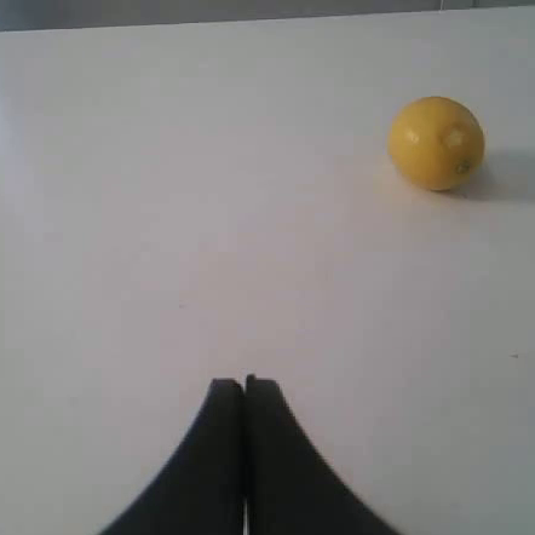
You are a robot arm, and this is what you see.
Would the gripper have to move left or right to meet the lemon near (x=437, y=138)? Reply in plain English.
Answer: To reach the lemon near (x=437, y=138), the hand has to go right.
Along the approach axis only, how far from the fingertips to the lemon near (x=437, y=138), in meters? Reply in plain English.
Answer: For the fingertips to be even with the lemon near (x=437, y=138), the arm must advance 0.280 m.
